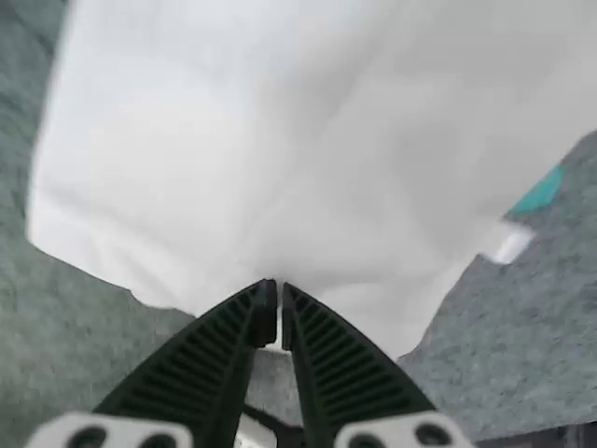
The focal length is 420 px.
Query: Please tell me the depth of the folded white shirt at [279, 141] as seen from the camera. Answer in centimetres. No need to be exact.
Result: 20
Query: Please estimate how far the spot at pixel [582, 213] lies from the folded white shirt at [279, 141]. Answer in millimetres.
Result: 160
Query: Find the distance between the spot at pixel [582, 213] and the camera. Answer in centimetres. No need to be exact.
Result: 22
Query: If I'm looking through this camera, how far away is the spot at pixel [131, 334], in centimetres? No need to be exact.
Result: 25
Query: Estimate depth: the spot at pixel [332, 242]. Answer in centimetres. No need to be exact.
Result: 21
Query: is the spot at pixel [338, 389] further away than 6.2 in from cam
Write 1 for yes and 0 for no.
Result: 0
